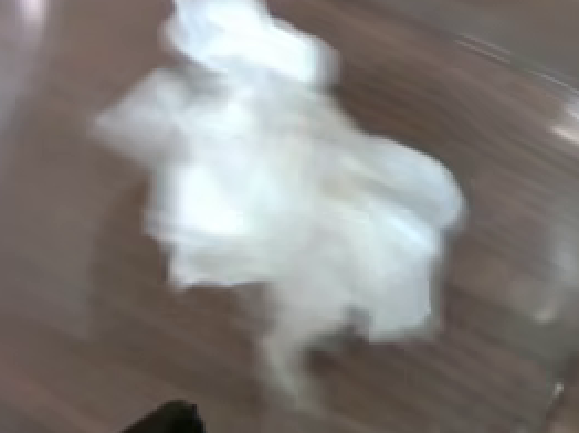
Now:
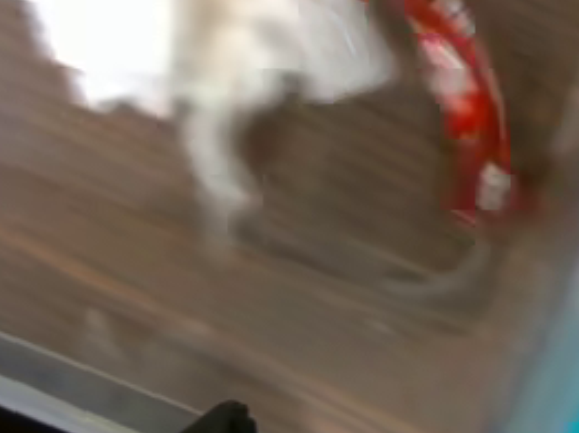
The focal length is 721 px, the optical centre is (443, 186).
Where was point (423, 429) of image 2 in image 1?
out of view
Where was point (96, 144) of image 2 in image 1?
[168, 325]
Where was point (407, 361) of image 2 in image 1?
out of view
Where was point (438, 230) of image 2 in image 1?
[479, 418]
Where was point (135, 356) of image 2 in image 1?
out of view
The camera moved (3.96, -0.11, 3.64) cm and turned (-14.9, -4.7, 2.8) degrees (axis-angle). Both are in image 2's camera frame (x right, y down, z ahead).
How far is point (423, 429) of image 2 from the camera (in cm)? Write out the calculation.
Same point in image 1: out of view, so can't triangulate
Estimated depth: about 24.9 cm
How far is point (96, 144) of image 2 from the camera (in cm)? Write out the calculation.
Same point in image 1: (168, 325)
Lens distortion: small
With the camera's turn undone = (168, 325) rotated by (14.9, 4.7, -2.8) degrees = (240, 146)
Disparity in x = 240 - 96 = 144 px
Pixels from centre = 240 - 443 = -203 px
Depth = (focal length * move right - pixels from centre * move ahead) / disparity = (721 * 3.96 - (-203) * 3.64) / 144 = (2855.16 - (-738.92)) / 144 = 3594.08 / 144 = 25.0 cm
